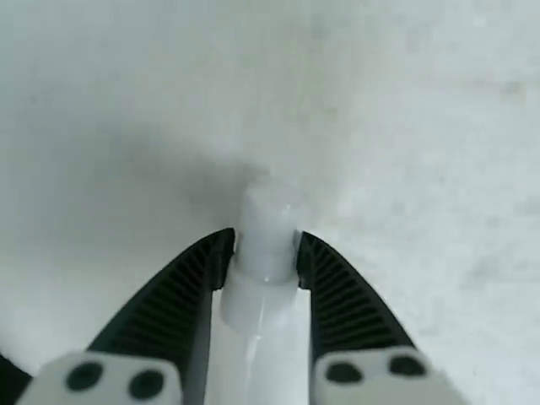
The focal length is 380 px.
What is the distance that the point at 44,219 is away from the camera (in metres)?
0.13

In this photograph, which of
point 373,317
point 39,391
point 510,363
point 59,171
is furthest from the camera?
point 510,363

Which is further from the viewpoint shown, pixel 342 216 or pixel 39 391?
pixel 342 216

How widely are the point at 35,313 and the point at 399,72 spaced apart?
0.16m

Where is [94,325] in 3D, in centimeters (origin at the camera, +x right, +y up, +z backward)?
(-7.3, -4.9, -15.3)

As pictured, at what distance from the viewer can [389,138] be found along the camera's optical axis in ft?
0.39

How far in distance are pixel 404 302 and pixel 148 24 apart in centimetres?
12.7

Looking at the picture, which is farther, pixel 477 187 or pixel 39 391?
pixel 477 187

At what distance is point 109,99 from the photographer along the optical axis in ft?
0.38

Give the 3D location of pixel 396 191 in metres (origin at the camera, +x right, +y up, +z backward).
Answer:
(0.039, 0.004, -0.125)

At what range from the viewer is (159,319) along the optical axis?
9.3 cm

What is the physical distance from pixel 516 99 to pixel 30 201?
6.22 inches

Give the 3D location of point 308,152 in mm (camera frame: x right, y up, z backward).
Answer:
(10, 16, -120)

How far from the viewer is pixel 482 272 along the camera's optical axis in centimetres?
13.8

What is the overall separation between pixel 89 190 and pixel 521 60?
138 millimetres

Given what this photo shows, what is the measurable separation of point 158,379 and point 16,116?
9.4cm

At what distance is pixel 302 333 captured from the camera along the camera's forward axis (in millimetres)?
163

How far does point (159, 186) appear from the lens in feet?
0.41

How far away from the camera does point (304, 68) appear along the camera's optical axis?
0.11 metres

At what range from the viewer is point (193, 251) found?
11.8 centimetres

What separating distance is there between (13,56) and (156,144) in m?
0.05

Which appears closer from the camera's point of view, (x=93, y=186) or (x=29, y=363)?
(x=93, y=186)

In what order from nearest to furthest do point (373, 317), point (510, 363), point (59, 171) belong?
point (373, 317) < point (59, 171) < point (510, 363)
